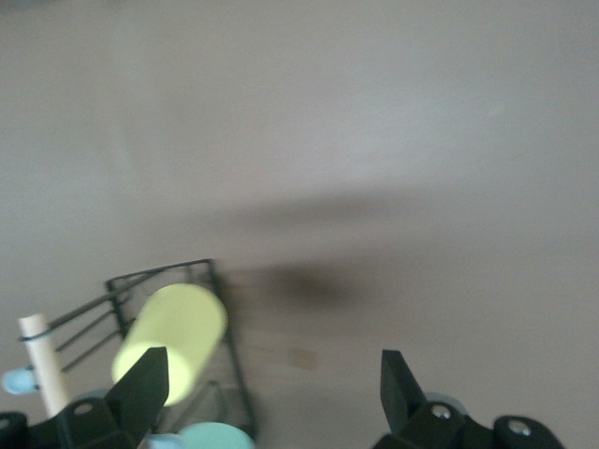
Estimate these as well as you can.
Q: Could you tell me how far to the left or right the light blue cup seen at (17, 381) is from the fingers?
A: Left: 21.7 centimetres.
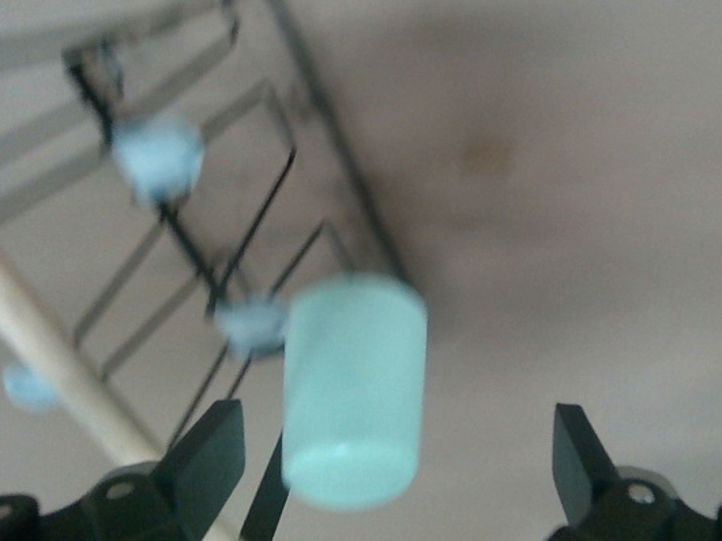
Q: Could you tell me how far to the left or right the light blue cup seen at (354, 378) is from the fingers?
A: Left: 2.2 centimetres.
